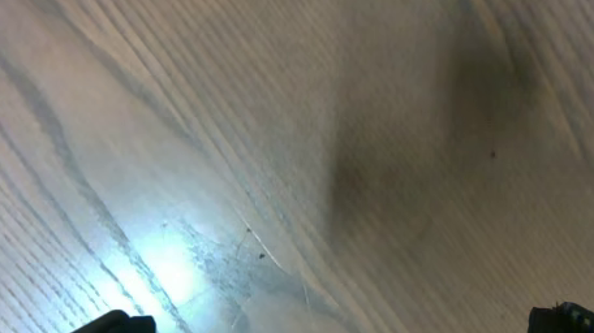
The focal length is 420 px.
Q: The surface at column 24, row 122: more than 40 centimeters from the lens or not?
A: nope
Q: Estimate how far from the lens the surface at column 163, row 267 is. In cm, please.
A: 25 centimeters
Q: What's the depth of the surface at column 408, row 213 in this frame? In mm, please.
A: 254 millimeters
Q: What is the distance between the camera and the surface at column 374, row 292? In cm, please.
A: 25 centimeters
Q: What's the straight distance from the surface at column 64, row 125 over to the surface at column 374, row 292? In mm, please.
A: 205 millimeters
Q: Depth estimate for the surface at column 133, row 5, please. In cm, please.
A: 26 centimeters
